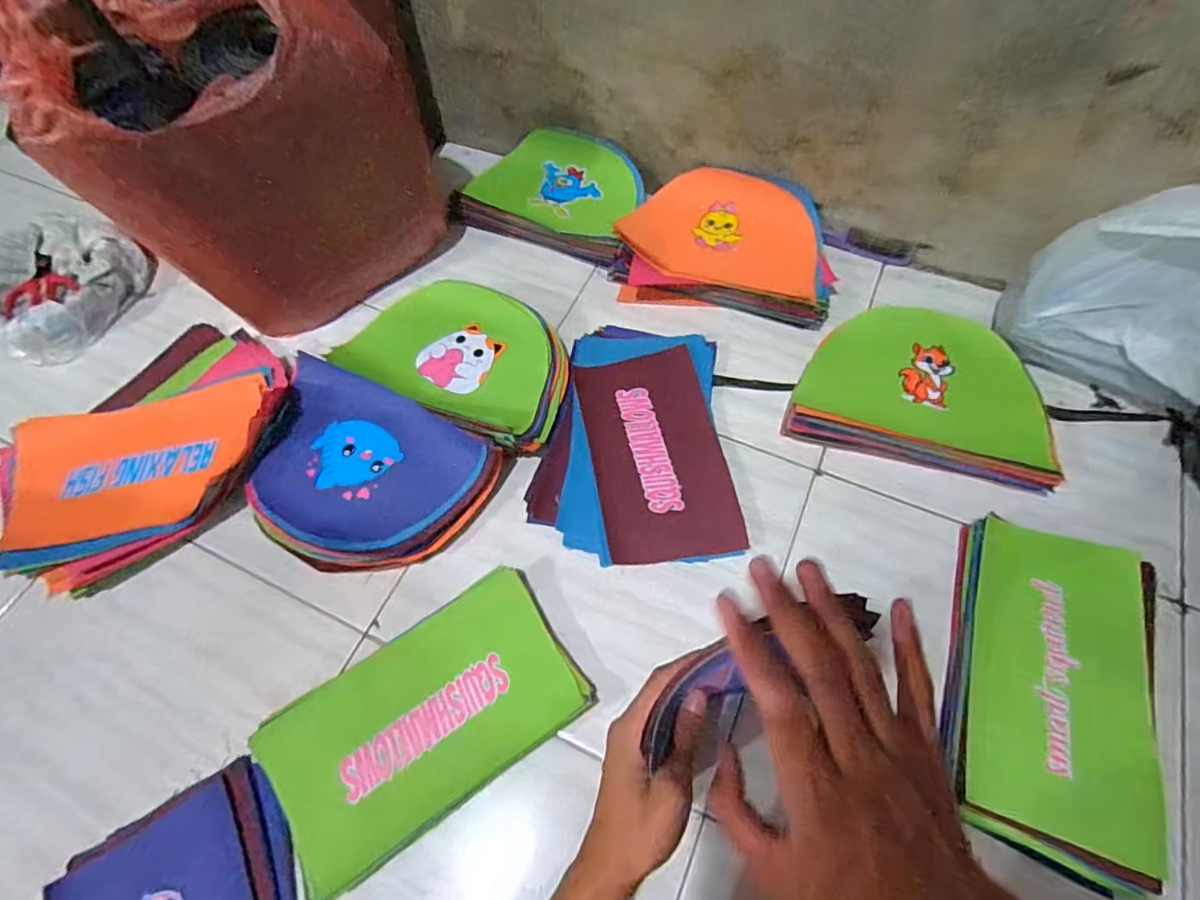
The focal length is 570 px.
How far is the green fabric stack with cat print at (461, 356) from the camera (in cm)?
76.2
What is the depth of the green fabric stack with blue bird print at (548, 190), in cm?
91.1
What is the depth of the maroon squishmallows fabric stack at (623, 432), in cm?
73.0
